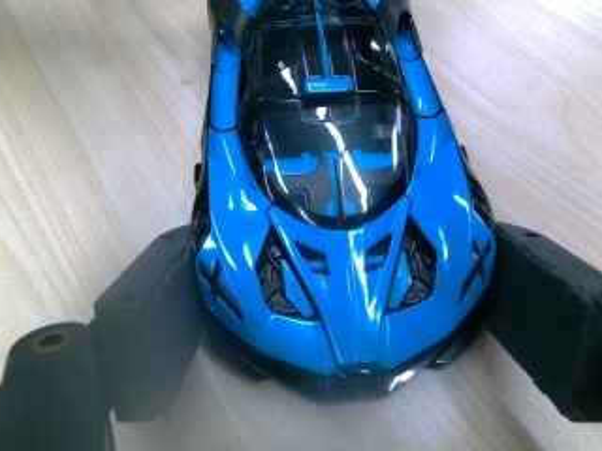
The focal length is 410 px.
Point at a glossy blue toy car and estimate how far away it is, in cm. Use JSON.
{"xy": [343, 237], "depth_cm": 8.8}
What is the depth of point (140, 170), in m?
0.128
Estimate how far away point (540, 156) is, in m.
0.128
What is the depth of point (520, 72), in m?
0.148
